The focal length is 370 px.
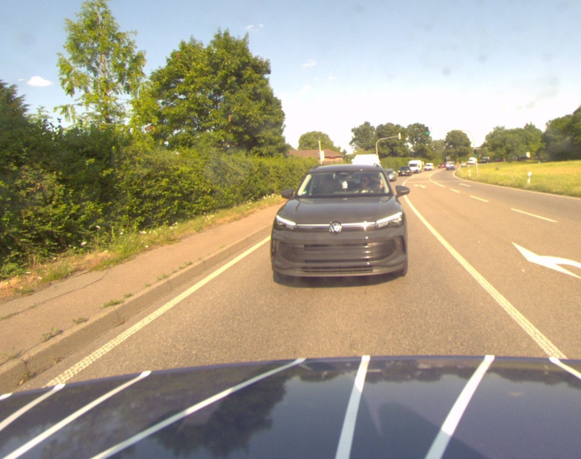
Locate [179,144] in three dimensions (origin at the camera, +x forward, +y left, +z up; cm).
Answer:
(2370, 647, 531)

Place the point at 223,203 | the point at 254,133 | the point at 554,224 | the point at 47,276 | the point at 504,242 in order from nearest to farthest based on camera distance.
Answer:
the point at 47,276, the point at 504,242, the point at 554,224, the point at 223,203, the point at 254,133

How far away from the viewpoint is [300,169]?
77.5ft

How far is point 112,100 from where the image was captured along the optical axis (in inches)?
606

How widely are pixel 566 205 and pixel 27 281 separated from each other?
14962 millimetres

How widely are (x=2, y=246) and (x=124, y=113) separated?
37.5 ft

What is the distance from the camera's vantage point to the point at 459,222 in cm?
996

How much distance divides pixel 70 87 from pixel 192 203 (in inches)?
336

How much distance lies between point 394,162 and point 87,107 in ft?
222

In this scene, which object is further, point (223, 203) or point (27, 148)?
point (223, 203)

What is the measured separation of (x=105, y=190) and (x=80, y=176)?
588 mm

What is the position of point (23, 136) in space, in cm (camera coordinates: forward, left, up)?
(752, 462, 175)

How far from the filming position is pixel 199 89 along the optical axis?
71.8 ft

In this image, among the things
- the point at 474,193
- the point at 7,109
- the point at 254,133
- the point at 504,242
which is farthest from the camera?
the point at 254,133

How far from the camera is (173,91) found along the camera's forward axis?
2607 centimetres

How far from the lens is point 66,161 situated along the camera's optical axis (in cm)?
742

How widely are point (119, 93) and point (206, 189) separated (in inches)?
259

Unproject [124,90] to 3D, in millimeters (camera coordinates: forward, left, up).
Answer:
(16751, 6851, 6031)

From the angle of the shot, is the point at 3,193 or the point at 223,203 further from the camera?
the point at 223,203

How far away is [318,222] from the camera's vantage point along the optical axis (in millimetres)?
4675

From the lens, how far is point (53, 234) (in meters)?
7.10

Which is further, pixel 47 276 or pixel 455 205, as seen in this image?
pixel 455 205

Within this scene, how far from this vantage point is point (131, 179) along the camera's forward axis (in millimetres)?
8724
